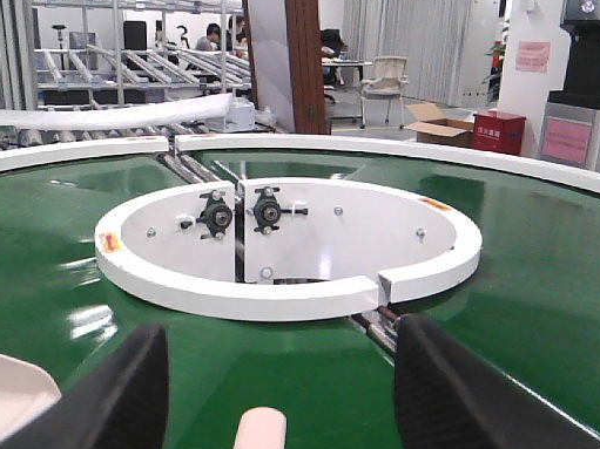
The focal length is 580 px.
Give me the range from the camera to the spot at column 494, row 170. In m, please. 1.599 m
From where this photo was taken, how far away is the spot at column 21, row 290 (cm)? 78.6 cm
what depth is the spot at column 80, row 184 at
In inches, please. 51.8 in
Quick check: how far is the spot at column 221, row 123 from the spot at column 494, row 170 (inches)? 41.2 in
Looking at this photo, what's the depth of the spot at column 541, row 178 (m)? 1.519 m
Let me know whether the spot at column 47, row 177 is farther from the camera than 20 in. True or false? True
